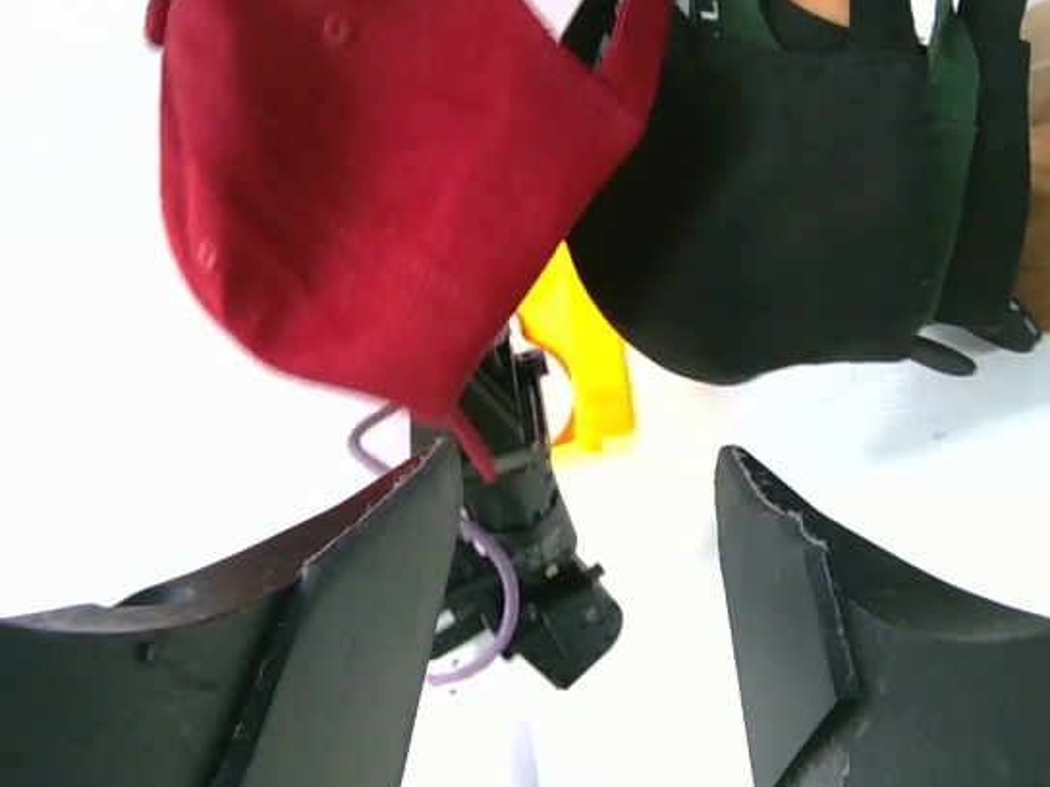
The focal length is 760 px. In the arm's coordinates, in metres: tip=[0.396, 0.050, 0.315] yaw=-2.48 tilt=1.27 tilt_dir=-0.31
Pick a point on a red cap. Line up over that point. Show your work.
Red cap: at (388, 145)
Where the gripper would land: right of the image
Error right in the image ≈ -0.092 m
Error up in the image ≈ 0.087 m
Image right, in the arm's axes = (cos(yaw), sin(yaw)) = (cos(-2.48), sin(-2.48)) = (-0.789, -0.614)
Image up, in the arm's axes = (-sin(yaw), cos(yaw)) = (0.614, -0.789)
Move = error right * image right + error up * image up = -0.092 * (-0.789, -0.614) + 0.087 * (0.614, -0.789) = (0.126, -0.012) m
Goal = tip + move = (0.396, 0.050) + (0.126, -0.012) = (0.522, 0.038) m
Distance to move = sqrt(0.126^2 + (-0.012)^2) = 0.127 m
Lined up before moving (within 0.02 m)? 0.127 >= 0.02, so no
